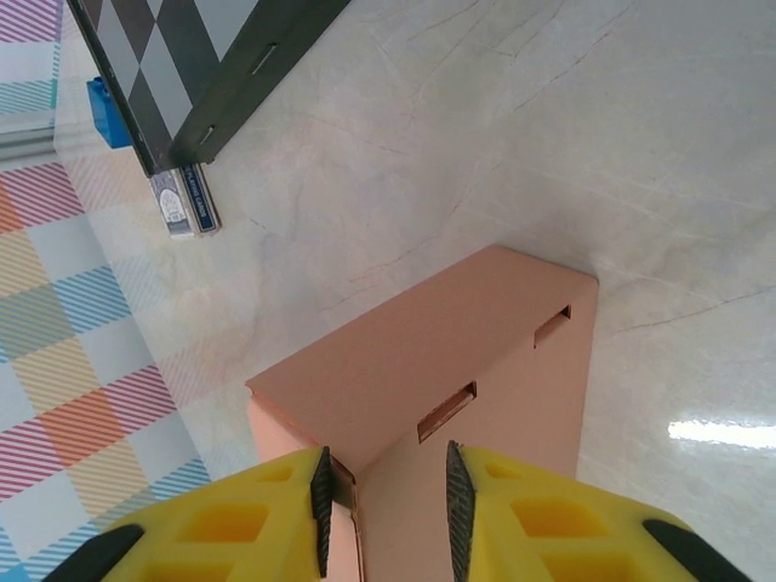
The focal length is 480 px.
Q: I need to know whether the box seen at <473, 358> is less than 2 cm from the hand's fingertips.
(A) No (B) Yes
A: A
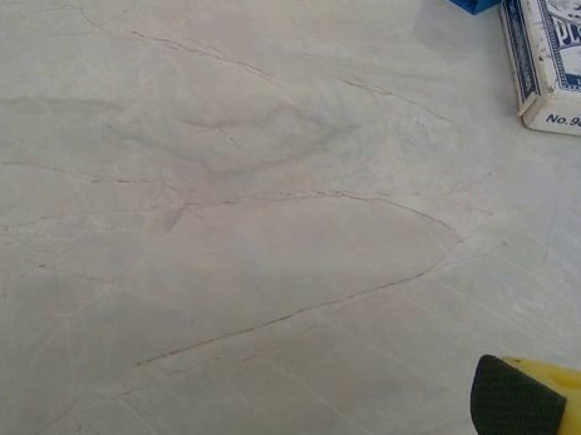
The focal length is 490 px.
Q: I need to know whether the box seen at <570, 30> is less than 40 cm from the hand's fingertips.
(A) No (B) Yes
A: B
